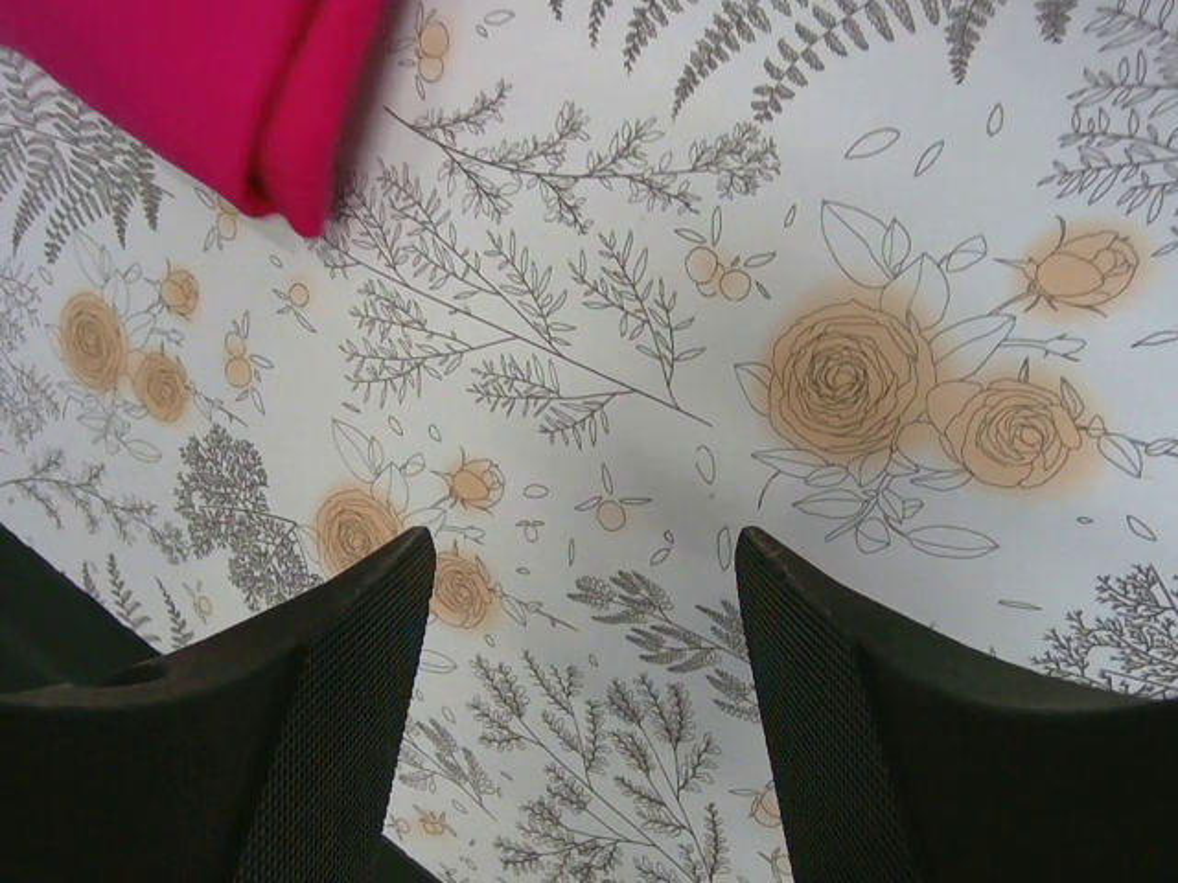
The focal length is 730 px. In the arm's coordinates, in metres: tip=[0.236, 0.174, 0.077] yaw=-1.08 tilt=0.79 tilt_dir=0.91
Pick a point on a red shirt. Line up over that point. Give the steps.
Red shirt: at (223, 83)
Going straight down, the gripper lands at: (672, 482)
Offset right in the picture ~ -0.126 m
Offset up in the picture ~ 0.114 m
Picture right, in the arm's axes = (cos(yaw), sin(yaw)) = (cos(-1.08), sin(-1.08)) = (0.471, -0.882)
Picture up, in the arm's axes = (-sin(yaw), cos(yaw)) = (0.882, 0.471)
Move = offset right * picture right + offset up * picture up = -0.126 * (0.471, -0.882) + 0.114 * (0.882, 0.471) = (0.041, 0.165) m
Goal = tip + move = (0.236, 0.174) + (0.041, 0.165) = (0.277, 0.339) m
Length of the move = sqrt(0.041**2 + 0.165**2) = 0.170 m
Lined up before the move (within 0.02 m)? 0.170 >= 0.02, so no
